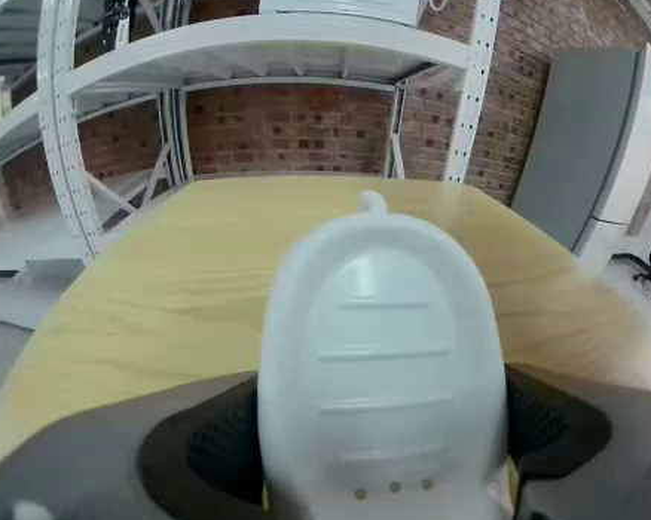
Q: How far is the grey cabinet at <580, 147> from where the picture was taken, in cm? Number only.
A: 53.4
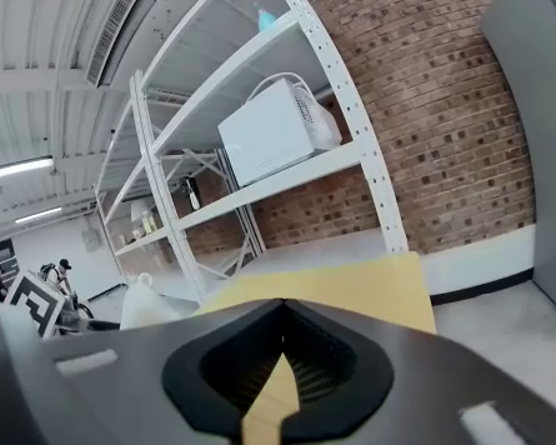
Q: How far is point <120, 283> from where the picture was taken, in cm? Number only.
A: 505.4
